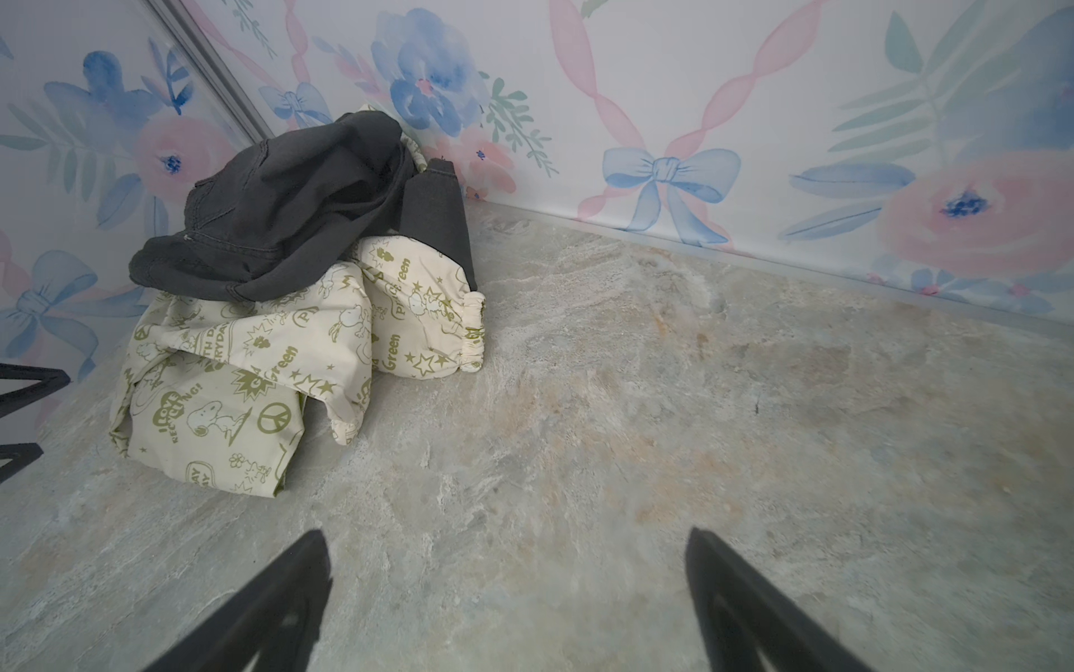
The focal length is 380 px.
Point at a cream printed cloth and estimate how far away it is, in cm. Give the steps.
Pixel: (225, 367)
Endpoints: (112, 421), (483, 324)
Apparent size = sqrt((483 - 112)^2 + (421 - 324)^2) = 383 px
Real size: about 40.6 cm
Depth = focal length * real size / apparent size = 380 * 40.6 / 383 = 40.3 cm
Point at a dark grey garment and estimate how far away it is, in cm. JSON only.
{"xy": [307, 192], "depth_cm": 41.2}
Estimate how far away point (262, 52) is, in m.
0.54
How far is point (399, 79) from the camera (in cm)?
47.7
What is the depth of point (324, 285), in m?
0.41
